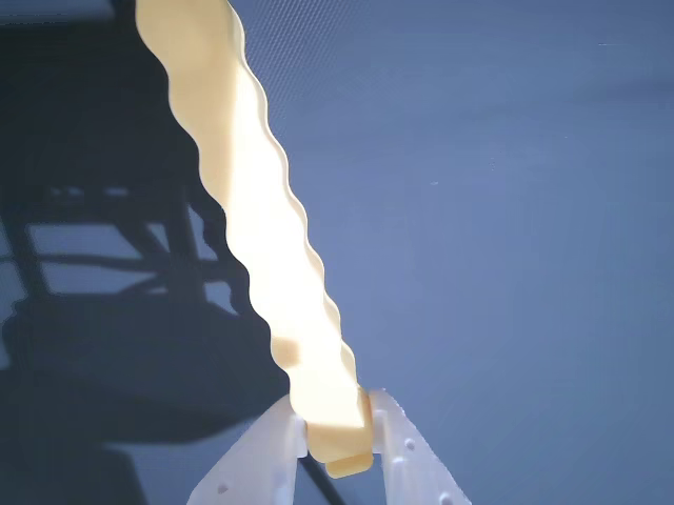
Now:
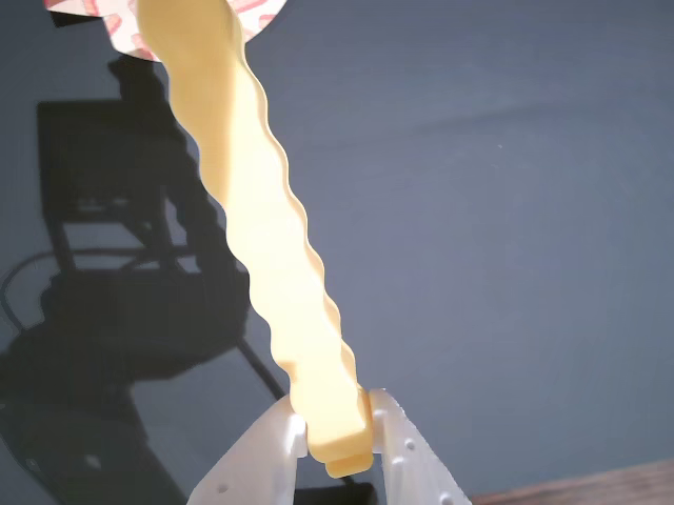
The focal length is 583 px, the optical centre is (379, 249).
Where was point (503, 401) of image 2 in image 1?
[613, 456]
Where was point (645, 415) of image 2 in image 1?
out of view
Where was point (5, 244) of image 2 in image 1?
out of view
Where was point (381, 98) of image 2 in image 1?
[498, 57]
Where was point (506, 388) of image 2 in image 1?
[618, 441]
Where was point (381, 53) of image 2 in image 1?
out of view
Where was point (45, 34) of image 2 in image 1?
out of view
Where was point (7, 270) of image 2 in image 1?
out of view
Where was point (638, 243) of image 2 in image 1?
out of view
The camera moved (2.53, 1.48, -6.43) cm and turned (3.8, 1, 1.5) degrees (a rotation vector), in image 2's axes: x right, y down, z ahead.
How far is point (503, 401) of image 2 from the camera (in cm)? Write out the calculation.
Same point in image 1: (613, 456)
Lens distortion: too large to triangulate
Depth ≈ 22.5 cm
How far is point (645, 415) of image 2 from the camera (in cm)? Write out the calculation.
Same point in image 1: out of view, so can't triangulate
Depth ≈ 22.6 cm
